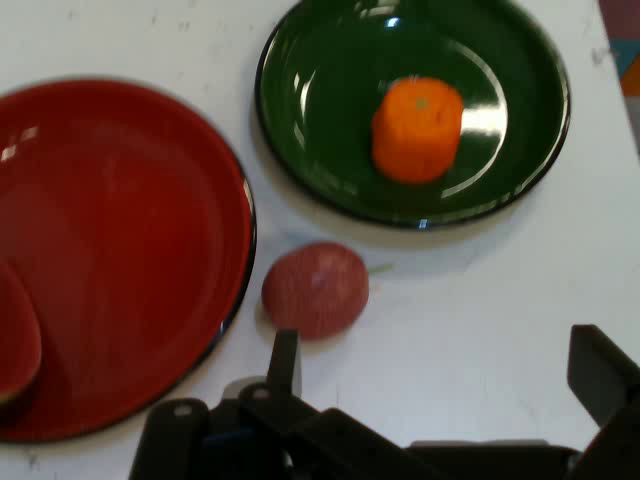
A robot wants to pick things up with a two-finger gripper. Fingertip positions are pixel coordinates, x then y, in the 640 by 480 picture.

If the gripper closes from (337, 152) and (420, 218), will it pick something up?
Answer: No

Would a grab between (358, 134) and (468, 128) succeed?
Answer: Yes

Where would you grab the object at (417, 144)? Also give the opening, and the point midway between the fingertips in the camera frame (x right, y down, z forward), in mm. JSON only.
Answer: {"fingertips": [[359, 136], [468, 137]], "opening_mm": 78, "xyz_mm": [66, -73, 431]}

